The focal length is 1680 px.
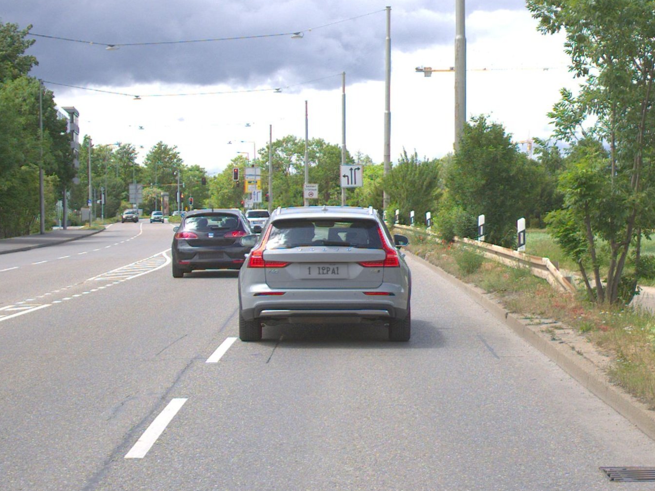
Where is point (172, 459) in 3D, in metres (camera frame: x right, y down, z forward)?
(-0.94, 1.29, 10.20)

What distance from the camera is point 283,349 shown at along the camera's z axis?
17.6m

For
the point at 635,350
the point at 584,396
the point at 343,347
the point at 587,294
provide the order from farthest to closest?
the point at 587,294, the point at 343,347, the point at 635,350, the point at 584,396

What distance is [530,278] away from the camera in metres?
26.0

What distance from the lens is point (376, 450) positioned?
10.6 meters

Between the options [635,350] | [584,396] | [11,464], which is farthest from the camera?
[635,350]

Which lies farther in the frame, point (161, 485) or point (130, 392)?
point (130, 392)

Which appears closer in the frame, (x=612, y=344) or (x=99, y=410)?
(x=99, y=410)

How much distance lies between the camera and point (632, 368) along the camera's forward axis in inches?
544

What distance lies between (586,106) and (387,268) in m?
4.00

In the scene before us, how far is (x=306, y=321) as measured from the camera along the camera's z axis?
1673 centimetres

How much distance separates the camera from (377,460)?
403 inches

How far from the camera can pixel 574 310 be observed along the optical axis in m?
20.2

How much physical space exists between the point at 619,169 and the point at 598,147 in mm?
1672

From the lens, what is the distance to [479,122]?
38.9m

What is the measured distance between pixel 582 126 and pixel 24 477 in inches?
500

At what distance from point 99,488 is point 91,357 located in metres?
7.87

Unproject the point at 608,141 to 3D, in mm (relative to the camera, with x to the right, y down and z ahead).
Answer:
(3361, -1236, 20012)

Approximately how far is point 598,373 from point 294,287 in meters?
3.76

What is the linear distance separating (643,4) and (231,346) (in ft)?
19.2

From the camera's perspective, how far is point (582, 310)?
1974cm

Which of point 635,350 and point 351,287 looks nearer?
point 635,350

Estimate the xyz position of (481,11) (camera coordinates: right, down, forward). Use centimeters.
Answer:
(395, -598, 4294)
